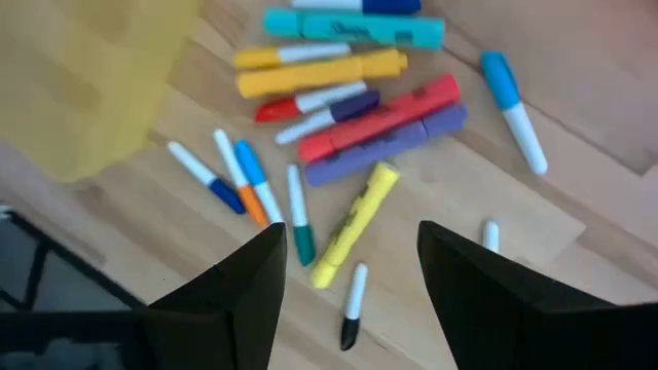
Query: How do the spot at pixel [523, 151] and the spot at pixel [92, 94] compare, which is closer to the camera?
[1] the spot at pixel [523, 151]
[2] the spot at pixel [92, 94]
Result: 1
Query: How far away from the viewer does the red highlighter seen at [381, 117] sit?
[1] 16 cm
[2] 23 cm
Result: 2
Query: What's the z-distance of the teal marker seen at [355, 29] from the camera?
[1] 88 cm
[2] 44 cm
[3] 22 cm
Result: 3
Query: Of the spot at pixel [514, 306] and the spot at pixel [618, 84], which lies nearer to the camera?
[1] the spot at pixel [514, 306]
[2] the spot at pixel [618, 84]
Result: 1
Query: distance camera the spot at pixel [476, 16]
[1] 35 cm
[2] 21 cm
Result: 2
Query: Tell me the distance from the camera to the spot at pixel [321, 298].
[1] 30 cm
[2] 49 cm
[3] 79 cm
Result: 1
